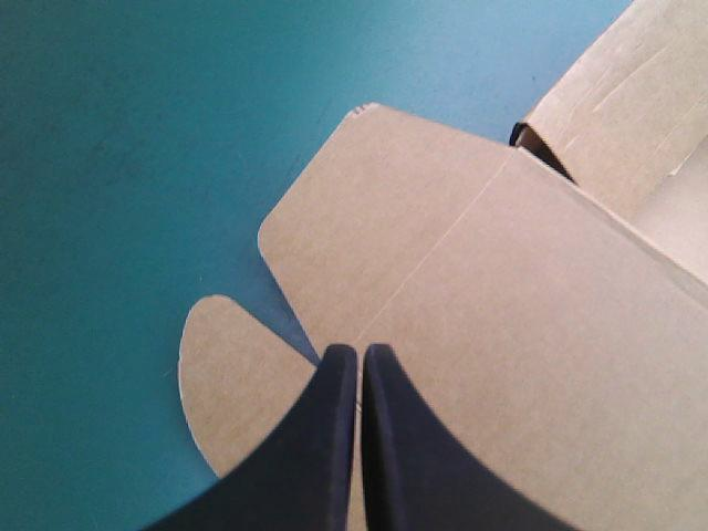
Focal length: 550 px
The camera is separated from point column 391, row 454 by 8 cm.
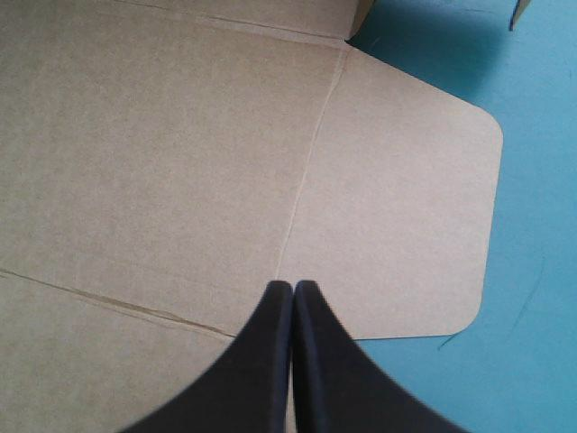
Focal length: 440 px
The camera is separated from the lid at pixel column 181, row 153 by 26 cm.
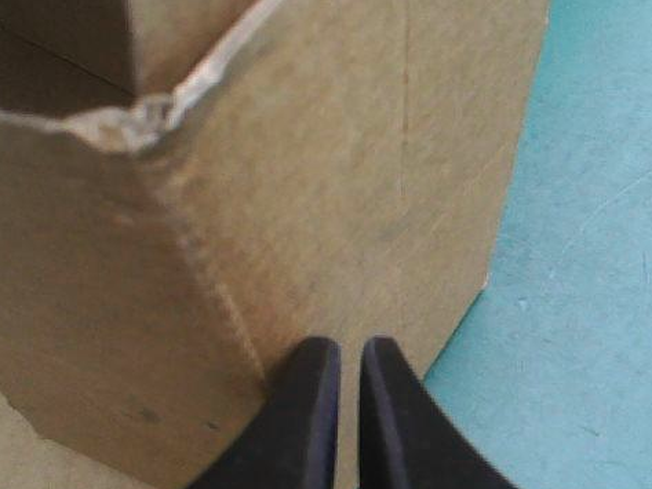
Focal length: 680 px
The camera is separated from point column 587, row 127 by 28 cm.
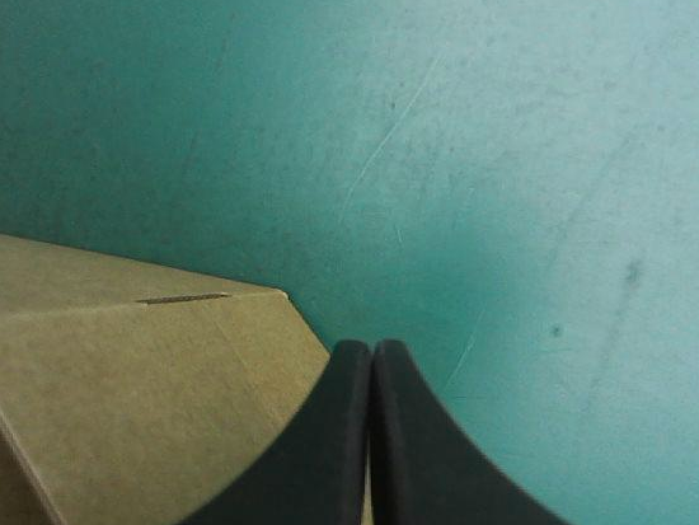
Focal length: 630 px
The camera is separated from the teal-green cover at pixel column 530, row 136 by 25 cm.
